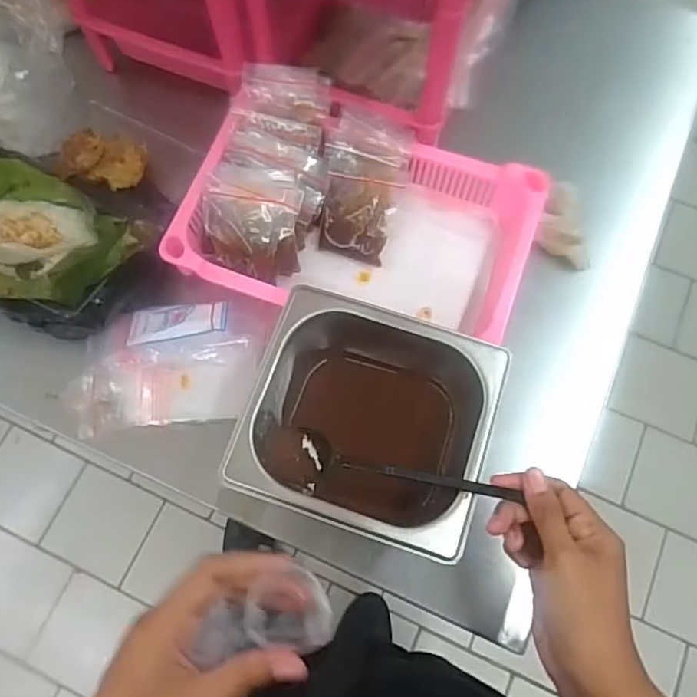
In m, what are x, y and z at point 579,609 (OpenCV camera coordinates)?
(0.134, 0.151, 0.346)

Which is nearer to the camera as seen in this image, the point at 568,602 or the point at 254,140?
the point at 568,602

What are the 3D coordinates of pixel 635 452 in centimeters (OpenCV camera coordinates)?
(61.1, 22.1, 127.7)

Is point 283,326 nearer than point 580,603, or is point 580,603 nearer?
point 580,603

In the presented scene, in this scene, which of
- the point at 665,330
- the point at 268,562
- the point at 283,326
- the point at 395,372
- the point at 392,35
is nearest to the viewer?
the point at 268,562

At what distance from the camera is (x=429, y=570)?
49.9cm

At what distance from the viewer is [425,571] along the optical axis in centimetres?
49.7

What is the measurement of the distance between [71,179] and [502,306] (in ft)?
1.388

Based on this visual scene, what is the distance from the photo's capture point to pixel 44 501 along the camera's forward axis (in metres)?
1.355

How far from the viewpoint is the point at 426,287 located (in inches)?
22.03

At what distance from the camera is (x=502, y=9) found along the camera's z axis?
61.0cm

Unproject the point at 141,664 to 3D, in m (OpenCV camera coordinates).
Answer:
(-0.104, 0.159, 0.297)

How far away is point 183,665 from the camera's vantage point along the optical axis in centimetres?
30.1

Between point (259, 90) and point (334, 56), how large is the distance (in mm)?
85

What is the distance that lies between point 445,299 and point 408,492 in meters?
0.183

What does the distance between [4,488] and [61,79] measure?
3.290ft

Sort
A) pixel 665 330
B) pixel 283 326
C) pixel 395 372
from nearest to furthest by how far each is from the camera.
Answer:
pixel 283 326
pixel 395 372
pixel 665 330

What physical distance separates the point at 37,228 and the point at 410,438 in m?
0.390

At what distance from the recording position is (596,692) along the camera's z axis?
0.327 metres

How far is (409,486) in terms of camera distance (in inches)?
19.35

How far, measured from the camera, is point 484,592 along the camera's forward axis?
1.686 feet

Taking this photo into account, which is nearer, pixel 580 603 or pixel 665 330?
pixel 580 603

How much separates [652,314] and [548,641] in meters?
1.260
